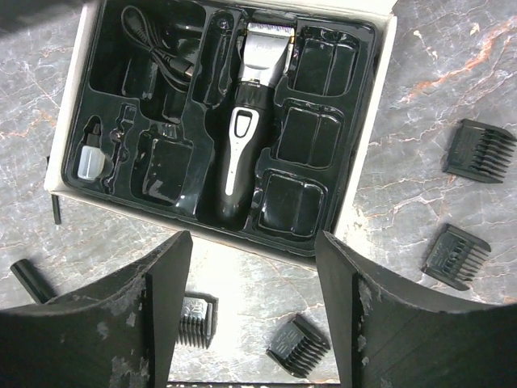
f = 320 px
Operator: If motion from the black-and-silver clipper's position to the black guard comb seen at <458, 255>'s position continued one more equal step, would it end up to the left or right of the black guard comb? Format: JSON
Robot: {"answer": "right"}
Operator: Suppose the picture is shown in a mirror. Does the black guard comb then appear on the right? Format: JSON
Robot: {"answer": "no"}
Operator: Looking from the bottom of the picture upward, is the black guard comb seen later than the black-and-silver clipper? Format: JSON
Robot: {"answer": "no"}
Operator: For someone being photographed and looking back at this camera, is the black tray seen at <162, 133> on their left or right? Format: JSON
Robot: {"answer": "right"}
